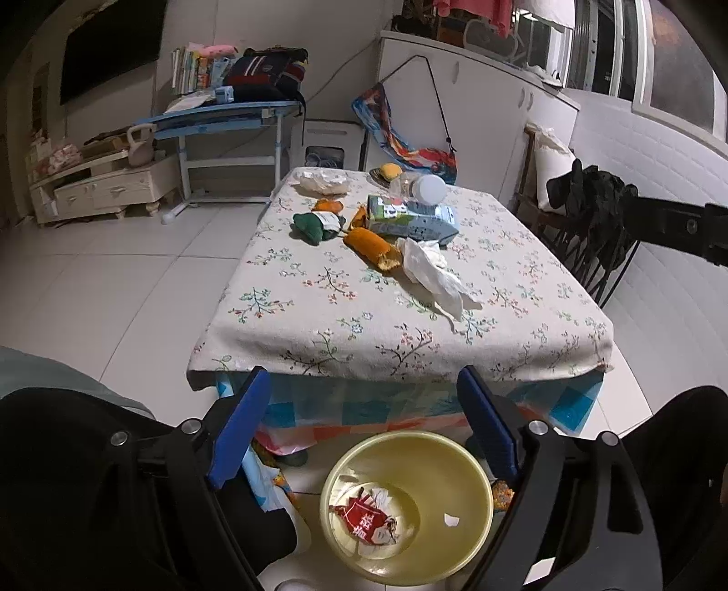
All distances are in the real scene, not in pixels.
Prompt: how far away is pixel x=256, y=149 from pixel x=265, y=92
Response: Around 518 mm.

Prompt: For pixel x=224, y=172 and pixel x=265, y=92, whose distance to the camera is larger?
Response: Pixel x=224, y=172.

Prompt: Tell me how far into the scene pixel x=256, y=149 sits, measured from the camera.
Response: Around 1336 mm.

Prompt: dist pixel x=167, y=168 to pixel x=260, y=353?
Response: Around 1587 mm.

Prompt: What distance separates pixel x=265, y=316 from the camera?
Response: Around 227 mm.

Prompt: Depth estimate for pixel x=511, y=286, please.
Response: Around 321 mm.

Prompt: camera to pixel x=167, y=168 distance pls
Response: Around 1181 mm.

